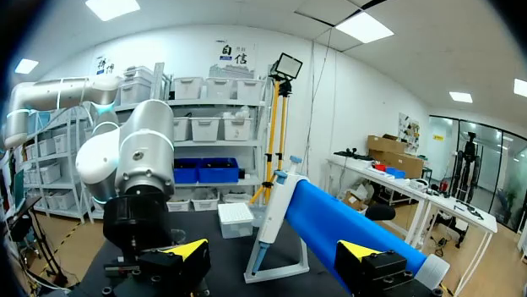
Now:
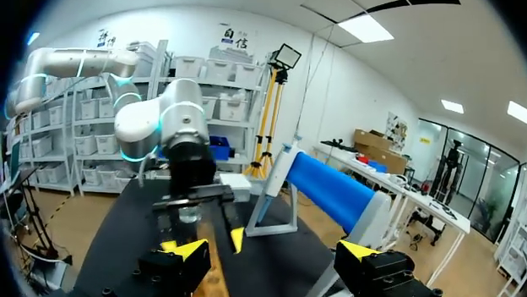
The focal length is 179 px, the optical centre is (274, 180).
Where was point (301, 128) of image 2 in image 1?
[311, 140]
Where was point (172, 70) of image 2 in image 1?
[172, 93]
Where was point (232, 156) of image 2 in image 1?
[242, 178]
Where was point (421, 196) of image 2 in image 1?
[444, 199]
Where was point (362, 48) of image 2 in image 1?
[364, 49]
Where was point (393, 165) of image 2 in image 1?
[410, 169]
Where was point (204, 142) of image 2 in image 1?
[165, 182]
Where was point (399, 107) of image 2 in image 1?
[408, 107]
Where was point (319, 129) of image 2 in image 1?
[331, 139]
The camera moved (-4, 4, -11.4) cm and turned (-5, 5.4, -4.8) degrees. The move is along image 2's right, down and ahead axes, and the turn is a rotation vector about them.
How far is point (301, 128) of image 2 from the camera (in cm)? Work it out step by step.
Match in image 1: (311, 140)
Lens distortion: small
Corrected for the turn = (311, 140) rotated by (5, -5.4, 4.8) degrees = (298, 127)
Disparity in x = 298 - 301 = -3 px, too small to triangulate
Estimated depth: about 271.5 cm
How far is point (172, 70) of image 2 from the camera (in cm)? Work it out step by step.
Match in image 1: (172, 93)
Lens distortion: too large to triangulate
Estimated depth: about 148.9 cm
